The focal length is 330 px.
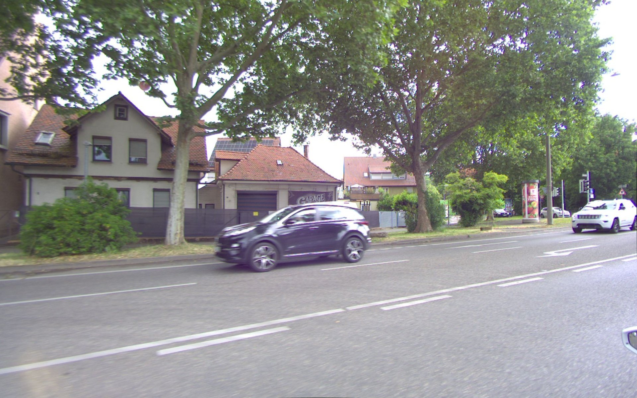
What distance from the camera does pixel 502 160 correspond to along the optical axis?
34.3 meters

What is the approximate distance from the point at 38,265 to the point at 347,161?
5679 cm

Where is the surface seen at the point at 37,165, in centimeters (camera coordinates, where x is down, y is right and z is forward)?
(-169, -1379, 1588)

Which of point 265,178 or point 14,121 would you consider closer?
point 14,121

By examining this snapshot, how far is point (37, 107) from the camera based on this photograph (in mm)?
18397

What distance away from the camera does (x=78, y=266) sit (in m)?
8.92

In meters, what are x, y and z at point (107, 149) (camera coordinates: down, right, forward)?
(-3.18, -13.60, 20.81)

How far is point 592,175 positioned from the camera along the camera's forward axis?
163ft

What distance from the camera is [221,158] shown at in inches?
1078

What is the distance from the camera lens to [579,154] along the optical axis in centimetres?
4920

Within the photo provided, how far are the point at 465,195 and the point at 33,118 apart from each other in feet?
101

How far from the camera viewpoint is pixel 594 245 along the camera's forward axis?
37.3ft

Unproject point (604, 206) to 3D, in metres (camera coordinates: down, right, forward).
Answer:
(0.26, 16.00, 18.40)

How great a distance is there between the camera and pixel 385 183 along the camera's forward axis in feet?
196

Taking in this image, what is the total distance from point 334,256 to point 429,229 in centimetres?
1188

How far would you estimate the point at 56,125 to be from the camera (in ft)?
58.4

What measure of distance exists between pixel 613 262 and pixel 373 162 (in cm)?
5548

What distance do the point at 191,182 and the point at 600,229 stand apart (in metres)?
22.9

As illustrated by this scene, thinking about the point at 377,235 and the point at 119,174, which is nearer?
the point at 377,235

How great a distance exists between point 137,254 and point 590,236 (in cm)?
1800

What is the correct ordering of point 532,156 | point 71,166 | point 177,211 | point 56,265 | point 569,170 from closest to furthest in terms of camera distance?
point 56,265, point 177,211, point 71,166, point 532,156, point 569,170

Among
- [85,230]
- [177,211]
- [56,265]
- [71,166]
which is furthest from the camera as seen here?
[71,166]

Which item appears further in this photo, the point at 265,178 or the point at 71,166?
the point at 265,178
